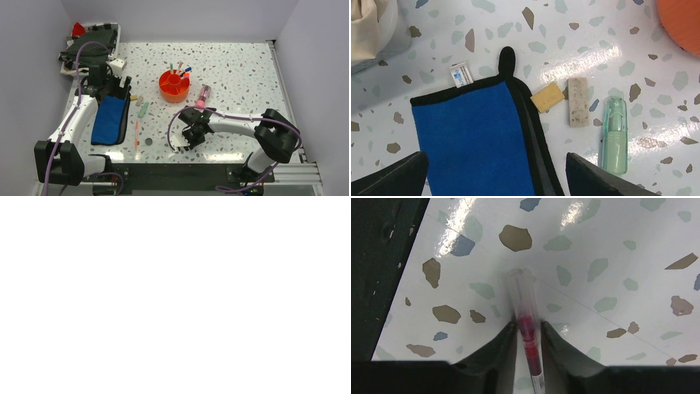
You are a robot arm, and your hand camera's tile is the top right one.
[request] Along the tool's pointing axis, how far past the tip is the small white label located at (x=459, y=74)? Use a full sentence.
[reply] To be level with the small white label located at (x=459, y=74), the gripper must still advance 14.3cm.
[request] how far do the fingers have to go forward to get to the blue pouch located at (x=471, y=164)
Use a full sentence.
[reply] Ignoring sideways offset, the blue pouch located at (x=471, y=164) is ahead of the fingertips along the gripper's pointing direction by 6.6cm.
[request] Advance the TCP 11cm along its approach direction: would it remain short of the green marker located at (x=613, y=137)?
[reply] no
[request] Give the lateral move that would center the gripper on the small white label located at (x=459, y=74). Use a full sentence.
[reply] Seen from the wrist camera, the small white label located at (x=459, y=74) is offset from the fingertips by 4.9cm to the left.
